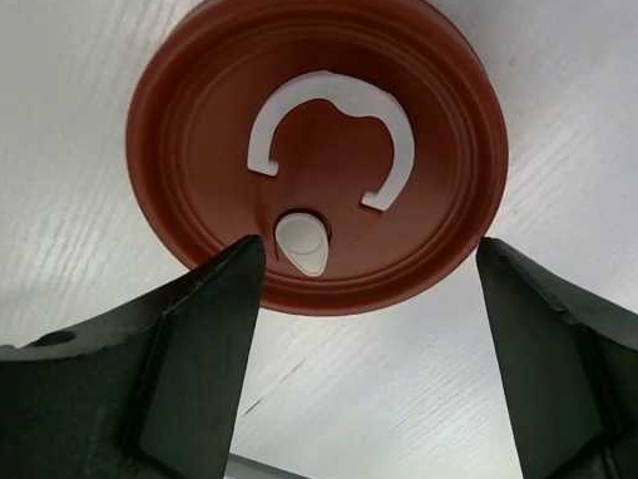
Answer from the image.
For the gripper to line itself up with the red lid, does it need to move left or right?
left
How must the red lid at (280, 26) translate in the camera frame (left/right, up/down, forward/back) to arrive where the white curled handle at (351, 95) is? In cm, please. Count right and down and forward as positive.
(+1.8, +1.6, +0.8)
